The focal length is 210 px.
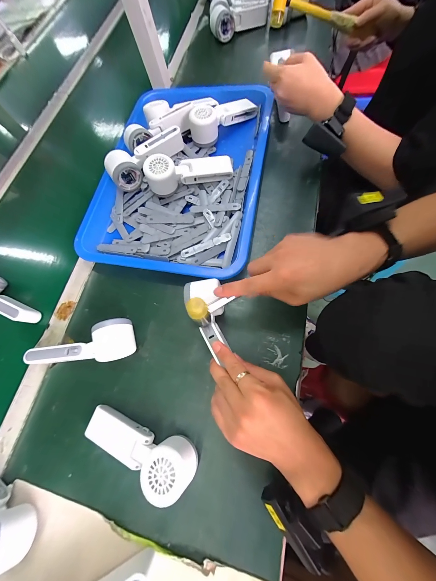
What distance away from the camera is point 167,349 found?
34.2 cm

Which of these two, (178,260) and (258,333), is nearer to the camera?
(258,333)

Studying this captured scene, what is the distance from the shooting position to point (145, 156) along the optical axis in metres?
0.411

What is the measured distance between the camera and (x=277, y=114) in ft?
1.550

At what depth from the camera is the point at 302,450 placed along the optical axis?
0.696 feet

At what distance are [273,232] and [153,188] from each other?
24.6 centimetres

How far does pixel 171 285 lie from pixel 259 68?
786mm

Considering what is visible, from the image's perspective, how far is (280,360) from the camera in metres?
0.311

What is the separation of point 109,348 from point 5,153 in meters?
1.237

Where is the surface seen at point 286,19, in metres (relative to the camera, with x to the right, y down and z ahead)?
(0.182, -0.726, 0.547)

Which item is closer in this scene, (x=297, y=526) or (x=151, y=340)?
(x=297, y=526)

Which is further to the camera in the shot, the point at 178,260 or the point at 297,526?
the point at 178,260

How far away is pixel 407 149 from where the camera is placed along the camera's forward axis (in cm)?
33.0

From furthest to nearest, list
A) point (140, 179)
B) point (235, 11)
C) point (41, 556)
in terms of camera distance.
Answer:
point (235, 11) → point (140, 179) → point (41, 556)

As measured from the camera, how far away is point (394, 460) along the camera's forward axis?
14.73 inches

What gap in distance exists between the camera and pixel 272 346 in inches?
12.59

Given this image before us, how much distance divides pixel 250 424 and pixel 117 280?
0.327 meters

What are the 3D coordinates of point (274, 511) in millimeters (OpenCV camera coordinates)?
(62, 243, 226)

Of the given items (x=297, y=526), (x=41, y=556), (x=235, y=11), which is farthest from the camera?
(x=235, y=11)

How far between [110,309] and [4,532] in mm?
297

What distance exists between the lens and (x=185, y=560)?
0.253 metres

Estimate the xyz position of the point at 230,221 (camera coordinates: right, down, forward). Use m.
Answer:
(0.023, -0.126, 0.377)
